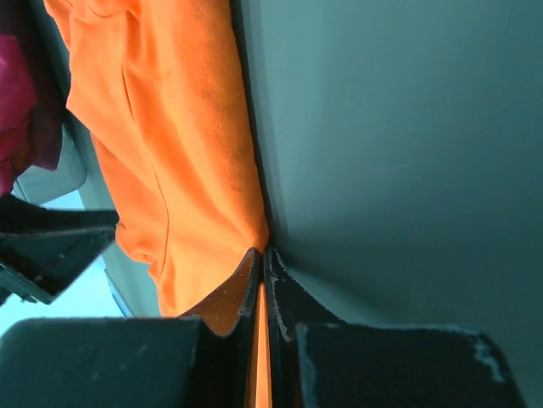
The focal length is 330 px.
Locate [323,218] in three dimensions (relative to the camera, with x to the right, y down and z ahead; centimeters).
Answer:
(1.7, 0.4, 11.0)

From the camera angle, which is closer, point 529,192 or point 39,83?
point 529,192

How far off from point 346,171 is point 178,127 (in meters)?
0.096

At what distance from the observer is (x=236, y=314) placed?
0.076m

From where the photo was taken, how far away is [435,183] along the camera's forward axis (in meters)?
0.075

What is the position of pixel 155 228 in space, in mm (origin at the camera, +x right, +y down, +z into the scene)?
(-79, 15, 226)

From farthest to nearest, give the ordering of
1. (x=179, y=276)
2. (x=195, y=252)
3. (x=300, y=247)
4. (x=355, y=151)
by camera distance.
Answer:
(x=179, y=276) → (x=195, y=252) → (x=300, y=247) → (x=355, y=151)

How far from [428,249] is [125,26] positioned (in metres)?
0.176

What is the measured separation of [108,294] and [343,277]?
94.3 cm

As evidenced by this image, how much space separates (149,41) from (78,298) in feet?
2.887

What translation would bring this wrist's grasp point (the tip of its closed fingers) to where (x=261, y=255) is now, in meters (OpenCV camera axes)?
(0.000, -0.001, -0.015)

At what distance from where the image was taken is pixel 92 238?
0.316 meters

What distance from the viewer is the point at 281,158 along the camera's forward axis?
11.5 cm

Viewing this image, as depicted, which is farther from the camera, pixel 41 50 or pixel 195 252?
pixel 41 50

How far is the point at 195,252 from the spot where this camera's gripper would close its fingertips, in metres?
0.056

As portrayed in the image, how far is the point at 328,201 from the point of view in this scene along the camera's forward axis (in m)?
0.105

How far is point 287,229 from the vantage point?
12.9cm

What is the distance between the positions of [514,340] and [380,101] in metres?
0.062

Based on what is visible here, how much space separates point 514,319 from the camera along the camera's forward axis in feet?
0.236

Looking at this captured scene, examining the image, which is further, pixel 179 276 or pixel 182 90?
pixel 179 276

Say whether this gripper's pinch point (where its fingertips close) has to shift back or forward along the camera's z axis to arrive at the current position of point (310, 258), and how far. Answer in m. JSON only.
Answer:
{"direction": "back", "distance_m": 0.025}

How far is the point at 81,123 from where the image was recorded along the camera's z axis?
39.0cm

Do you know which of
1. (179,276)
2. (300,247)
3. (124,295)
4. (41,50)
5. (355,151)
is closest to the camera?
(355,151)

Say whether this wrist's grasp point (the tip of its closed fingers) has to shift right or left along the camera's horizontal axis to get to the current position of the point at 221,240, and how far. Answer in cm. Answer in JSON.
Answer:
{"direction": "left", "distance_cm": 2.1}

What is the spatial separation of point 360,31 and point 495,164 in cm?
4.1

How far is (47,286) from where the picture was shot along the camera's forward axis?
299 millimetres

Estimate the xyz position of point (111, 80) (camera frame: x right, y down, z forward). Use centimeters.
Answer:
(-9.5, -7.5, 19.7)
